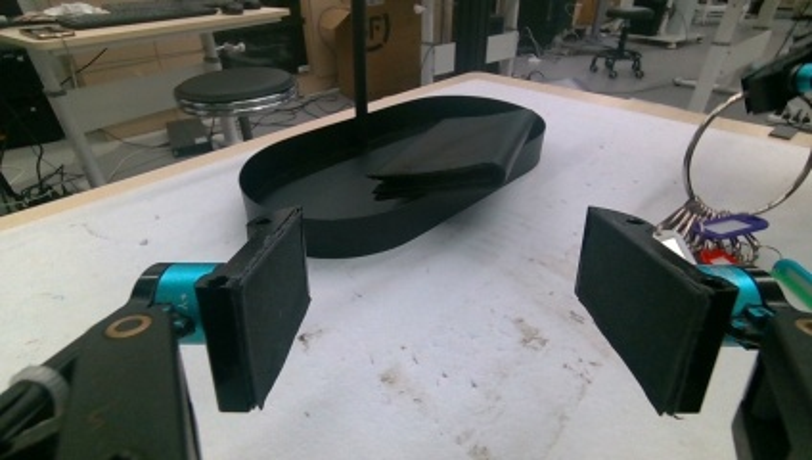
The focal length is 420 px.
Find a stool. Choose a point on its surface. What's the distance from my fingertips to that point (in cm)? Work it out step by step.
Where the fingertips would meet: at (441, 257), depth ≈ 11.4 cm
Stool: at (232, 92), depth ≈ 102.0 cm
Forward = object depth − fingertip depth = 102.0 − 11.4 = 90.6 cm
Right of the fingertips ≈ -43.7 cm
Down from the fingertips ≈ -34.4 cm
Straight-line distance = √(forward² + right² + down²) = √(90.6² + (-43.7)² + (-34.4)²) = 106.3 cm
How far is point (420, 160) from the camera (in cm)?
29.8
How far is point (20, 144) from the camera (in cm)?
202.1
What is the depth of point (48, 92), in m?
1.329
